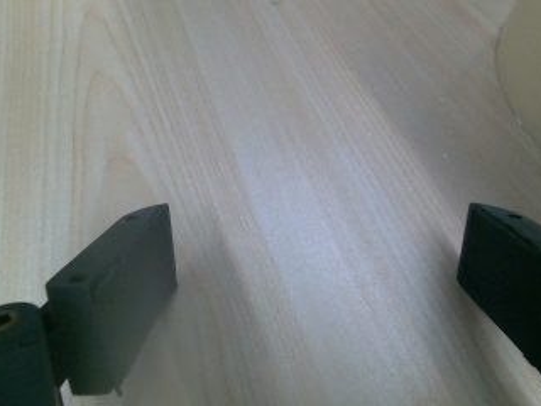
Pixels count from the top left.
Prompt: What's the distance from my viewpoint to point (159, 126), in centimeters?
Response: 13.1 cm, roughly.

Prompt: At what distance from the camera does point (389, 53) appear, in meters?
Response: The camera is 0.145 m from point (389, 53).

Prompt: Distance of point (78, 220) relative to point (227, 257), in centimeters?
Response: roughly 4.8 cm

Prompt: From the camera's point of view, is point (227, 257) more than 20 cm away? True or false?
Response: false

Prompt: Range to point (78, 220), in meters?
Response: It's about 0.114 m away.

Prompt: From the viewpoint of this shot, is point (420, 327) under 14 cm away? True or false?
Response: true

